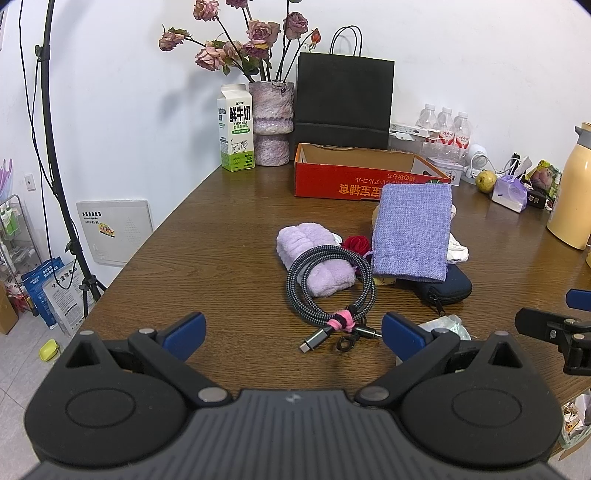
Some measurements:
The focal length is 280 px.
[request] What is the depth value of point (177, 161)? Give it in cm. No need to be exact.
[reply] 85
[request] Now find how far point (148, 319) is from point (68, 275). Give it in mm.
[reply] 1228
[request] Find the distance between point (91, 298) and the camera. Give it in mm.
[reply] 906
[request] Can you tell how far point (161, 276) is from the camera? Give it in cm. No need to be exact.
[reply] 31
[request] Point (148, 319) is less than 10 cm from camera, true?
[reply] no
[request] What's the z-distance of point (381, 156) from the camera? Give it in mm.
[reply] 684
